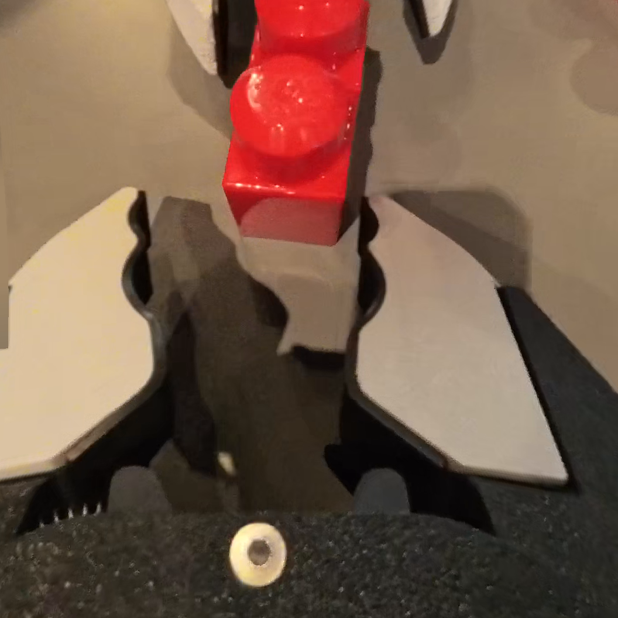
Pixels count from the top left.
how far is point x=44, y=261 from point x=186, y=79 in real life
~4.1 inches

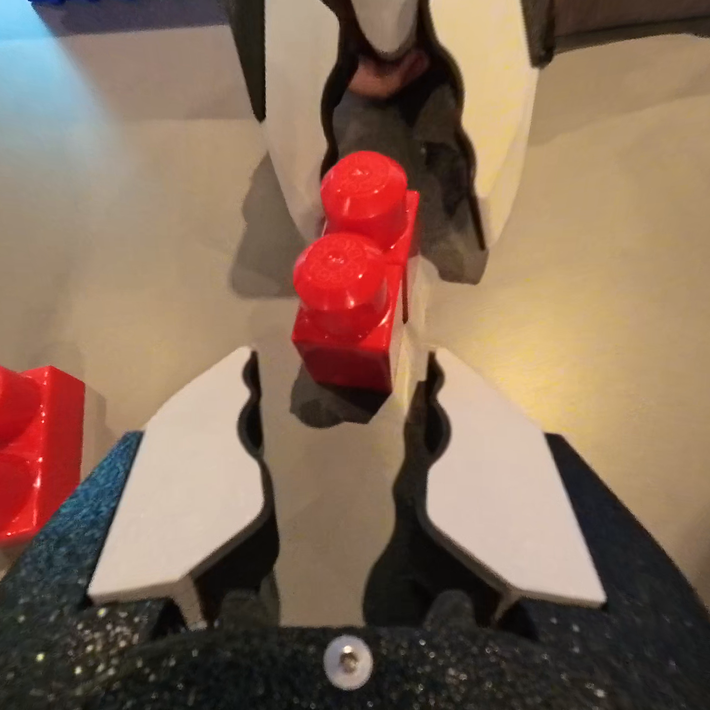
how far is point x=648, y=72 from point x=156, y=197 in real life
~10.0 inches

